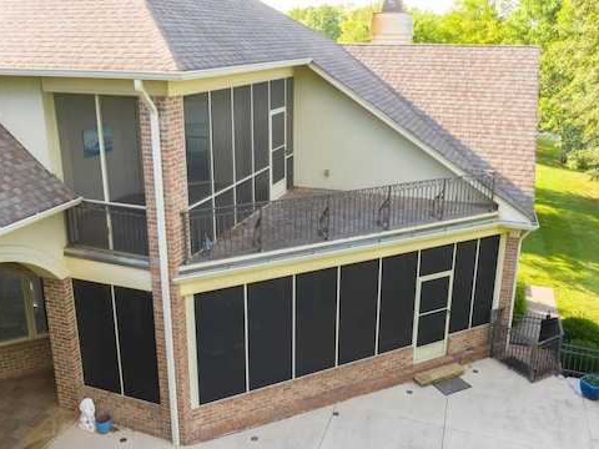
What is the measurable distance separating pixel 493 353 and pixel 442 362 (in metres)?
1.42

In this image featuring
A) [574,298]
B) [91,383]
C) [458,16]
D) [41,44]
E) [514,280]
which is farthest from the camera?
[458,16]

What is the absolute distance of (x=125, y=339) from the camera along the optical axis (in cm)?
996

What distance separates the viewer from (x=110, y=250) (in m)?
9.60

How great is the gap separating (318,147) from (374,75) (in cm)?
328

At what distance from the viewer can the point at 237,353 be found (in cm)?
1018

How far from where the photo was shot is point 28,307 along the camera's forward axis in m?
11.6

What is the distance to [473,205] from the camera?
1234 cm

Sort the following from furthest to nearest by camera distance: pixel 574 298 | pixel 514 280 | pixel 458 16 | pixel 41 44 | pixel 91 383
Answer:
1. pixel 458 16
2. pixel 574 298
3. pixel 514 280
4. pixel 91 383
5. pixel 41 44

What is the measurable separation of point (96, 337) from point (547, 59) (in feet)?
110

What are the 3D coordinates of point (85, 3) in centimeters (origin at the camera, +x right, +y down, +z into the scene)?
(-375, -388, 973)

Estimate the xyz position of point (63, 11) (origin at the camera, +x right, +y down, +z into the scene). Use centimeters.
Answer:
(-412, -371, 967)

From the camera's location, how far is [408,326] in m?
12.0

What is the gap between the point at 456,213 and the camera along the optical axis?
1188cm

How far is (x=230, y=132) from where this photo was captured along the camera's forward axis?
1075cm

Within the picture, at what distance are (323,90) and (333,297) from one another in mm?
5357

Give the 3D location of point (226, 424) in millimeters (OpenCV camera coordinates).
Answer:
(-1366, 3744, 10415)

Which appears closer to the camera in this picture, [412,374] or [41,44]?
[41,44]

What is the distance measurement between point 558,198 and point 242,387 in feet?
86.0

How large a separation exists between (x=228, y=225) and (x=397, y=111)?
5198mm

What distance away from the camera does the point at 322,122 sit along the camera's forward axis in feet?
45.0

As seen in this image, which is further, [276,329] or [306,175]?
[306,175]

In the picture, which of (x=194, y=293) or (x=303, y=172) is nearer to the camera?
(x=194, y=293)
